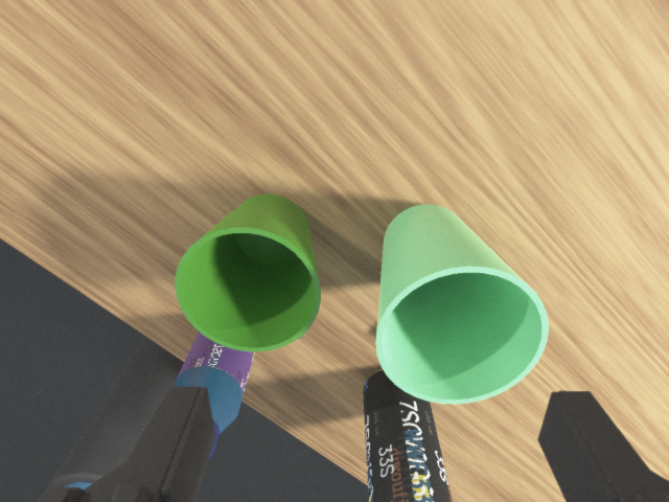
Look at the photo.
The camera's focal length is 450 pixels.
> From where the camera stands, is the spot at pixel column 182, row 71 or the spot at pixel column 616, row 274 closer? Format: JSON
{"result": "spot at pixel column 182, row 71"}
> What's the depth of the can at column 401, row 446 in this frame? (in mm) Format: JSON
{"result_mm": 296}
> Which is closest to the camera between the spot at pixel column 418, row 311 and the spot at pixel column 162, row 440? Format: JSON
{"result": "spot at pixel column 162, row 440"}
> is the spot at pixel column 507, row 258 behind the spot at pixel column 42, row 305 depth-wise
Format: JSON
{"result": false}
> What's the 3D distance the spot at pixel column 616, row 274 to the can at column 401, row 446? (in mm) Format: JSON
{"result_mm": 198}
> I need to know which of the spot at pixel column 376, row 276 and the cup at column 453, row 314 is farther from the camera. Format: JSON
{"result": "spot at pixel column 376, row 276"}
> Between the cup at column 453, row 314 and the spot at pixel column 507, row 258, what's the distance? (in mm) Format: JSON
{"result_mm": 69}
